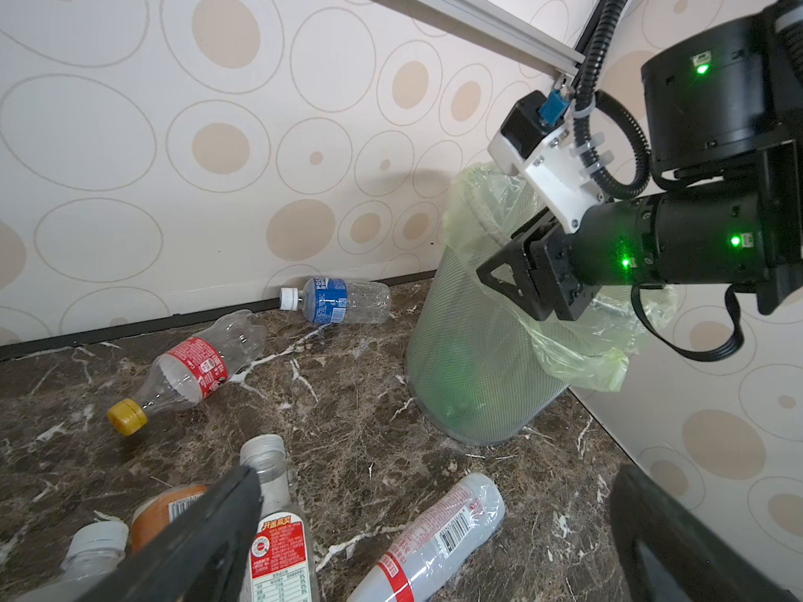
<question>From the gripper's perspective, how far above or below its aim is the frosted white-capped bottle at (428, 552)?</question>
<answer>Down 10.8in.</answer>
<question>how much further forward from fingertips to the frosted white-capped bottle at (428, 552)</question>
<answer>Approx. 5.2in.</answer>
